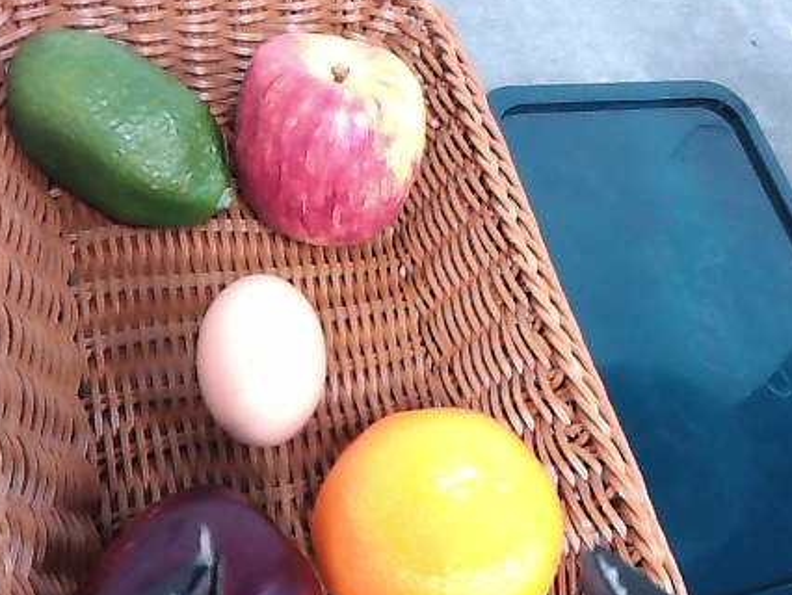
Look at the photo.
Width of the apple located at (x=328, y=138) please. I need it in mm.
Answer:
68 millimeters
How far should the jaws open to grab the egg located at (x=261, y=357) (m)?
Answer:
0.042 meters
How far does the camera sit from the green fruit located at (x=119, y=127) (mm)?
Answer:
286 millimeters
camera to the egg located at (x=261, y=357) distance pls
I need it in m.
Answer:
0.271 meters
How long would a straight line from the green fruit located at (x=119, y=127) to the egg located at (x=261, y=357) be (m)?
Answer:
0.094 meters
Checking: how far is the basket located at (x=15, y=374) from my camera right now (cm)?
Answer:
25.1 centimeters
